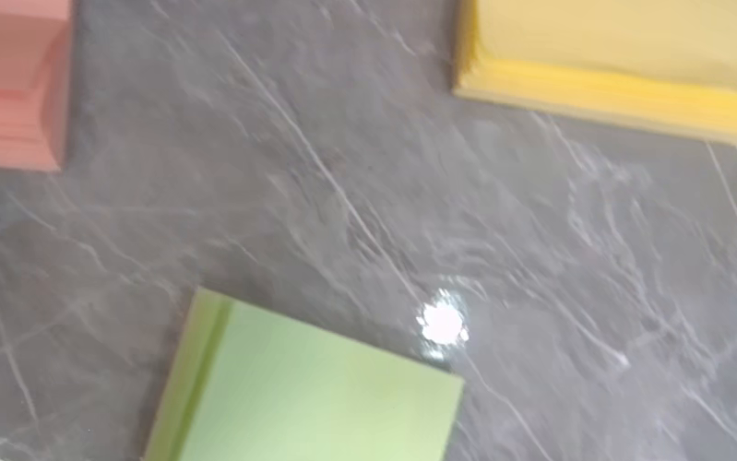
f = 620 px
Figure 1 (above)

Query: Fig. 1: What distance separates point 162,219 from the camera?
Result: 16.8 cm
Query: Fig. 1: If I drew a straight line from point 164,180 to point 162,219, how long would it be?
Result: 1.0 cm
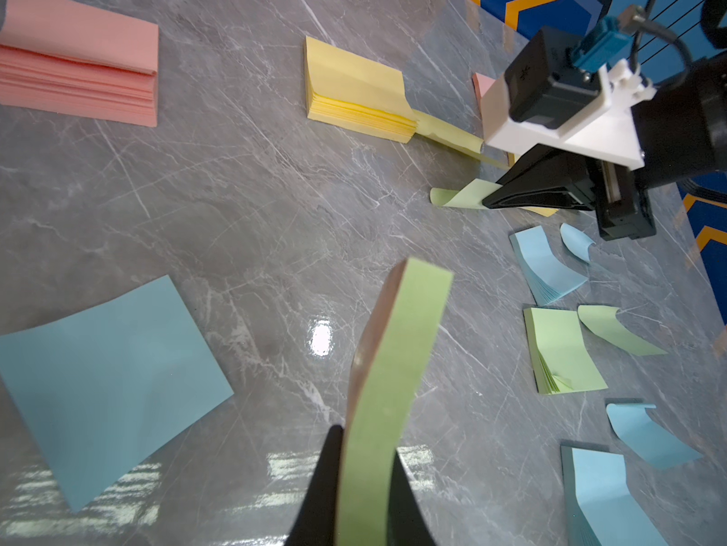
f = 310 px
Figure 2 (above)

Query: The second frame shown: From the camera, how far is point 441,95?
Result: 35.1 cm
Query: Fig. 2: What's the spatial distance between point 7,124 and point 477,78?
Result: 43.1 cm
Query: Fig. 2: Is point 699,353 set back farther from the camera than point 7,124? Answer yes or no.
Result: yes
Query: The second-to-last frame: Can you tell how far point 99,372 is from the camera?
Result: 16.0 cm
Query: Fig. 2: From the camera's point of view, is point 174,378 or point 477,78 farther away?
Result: point 477,78
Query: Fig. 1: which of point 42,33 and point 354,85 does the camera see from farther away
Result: point 354,85
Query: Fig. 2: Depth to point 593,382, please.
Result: 30.6 cm
